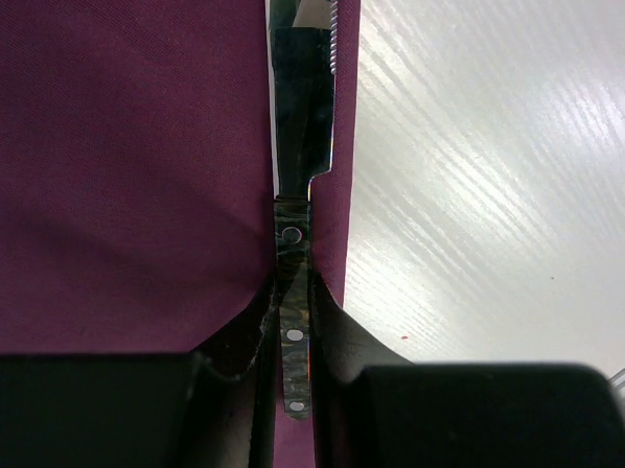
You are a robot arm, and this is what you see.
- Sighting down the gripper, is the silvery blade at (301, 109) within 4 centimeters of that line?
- no
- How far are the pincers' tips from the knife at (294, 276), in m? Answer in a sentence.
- The separation between the fingertips and the knife at (294, 276) measures 0.008 meters.
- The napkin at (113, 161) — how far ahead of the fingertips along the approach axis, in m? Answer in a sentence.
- Along the tool axis, the napkin at (113, 161) sits beyond the tool tip by 0.006 meters.
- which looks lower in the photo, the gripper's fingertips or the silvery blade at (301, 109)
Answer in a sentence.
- In the photo, the gripper's fingertips appear lower than the silvery blade at (301, 109).
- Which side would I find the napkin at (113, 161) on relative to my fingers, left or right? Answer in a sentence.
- To bring the tool in line with the napkin at (113, 161), nudge it left.
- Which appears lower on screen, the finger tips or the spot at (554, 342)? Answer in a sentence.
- In the image, the spot at (554, 342) appears lower than the finger tips.
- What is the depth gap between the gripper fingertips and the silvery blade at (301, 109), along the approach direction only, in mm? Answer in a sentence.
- Only counting the approach direction, the silvery blade at (301, 109) is forward of the fingertip plane by 19 millimeters.
